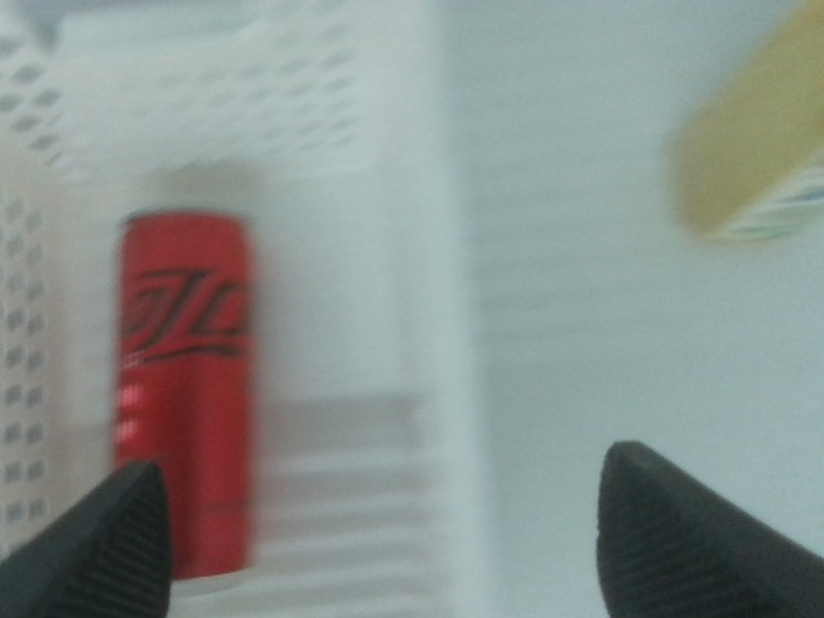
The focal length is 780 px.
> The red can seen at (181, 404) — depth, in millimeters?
266
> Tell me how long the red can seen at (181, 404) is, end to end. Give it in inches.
5.0
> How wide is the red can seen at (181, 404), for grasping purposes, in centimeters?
4.6
